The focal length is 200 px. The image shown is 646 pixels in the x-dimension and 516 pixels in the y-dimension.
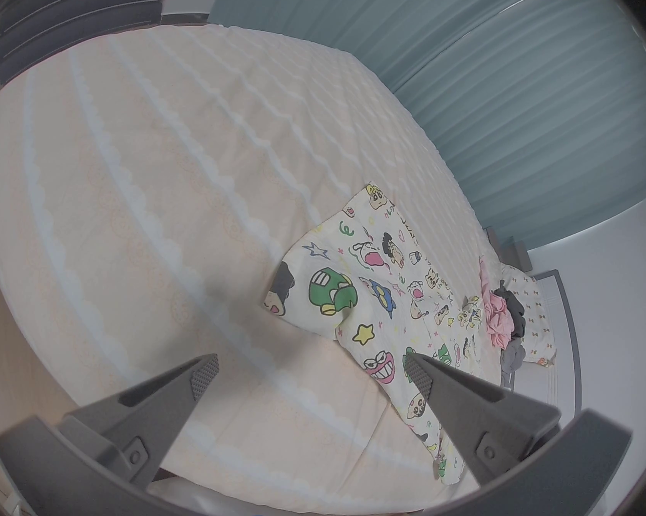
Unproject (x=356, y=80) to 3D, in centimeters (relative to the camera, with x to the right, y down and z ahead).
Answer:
(13.5, -66.0, 58.6)

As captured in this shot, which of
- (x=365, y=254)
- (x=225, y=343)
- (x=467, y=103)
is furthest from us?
(x=467, y=103)

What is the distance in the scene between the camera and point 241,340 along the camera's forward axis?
0.144 meters

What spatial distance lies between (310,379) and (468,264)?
0.705m

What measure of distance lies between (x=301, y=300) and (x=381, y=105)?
2.621ft

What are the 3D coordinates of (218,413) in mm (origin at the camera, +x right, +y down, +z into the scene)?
(-78, 119, 116)

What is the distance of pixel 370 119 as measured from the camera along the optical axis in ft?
1.582

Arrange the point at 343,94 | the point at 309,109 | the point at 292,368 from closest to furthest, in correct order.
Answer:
the point at 292,368 → the point at 309,109 → the point at 343,94

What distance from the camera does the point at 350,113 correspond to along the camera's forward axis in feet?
1.354

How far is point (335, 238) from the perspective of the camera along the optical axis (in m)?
0.239

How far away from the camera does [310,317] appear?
0.175 m

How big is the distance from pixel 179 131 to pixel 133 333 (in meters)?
0.200

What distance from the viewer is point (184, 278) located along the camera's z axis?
13.1cm

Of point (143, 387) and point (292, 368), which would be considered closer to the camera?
point (143, 387)

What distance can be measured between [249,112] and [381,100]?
71.6 centimetres

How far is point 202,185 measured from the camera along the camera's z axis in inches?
6.30

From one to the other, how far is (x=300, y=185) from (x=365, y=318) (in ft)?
0.554

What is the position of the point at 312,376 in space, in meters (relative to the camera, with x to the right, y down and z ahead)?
(-0.009, 0.111, 0.170)

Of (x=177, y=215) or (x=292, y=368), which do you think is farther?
(x=292, y=368)

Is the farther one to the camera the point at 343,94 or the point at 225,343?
the point at 343,94

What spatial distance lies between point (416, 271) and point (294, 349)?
273 millimetres

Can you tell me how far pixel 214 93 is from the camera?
0.654ft

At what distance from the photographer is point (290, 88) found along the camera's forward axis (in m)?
0.306
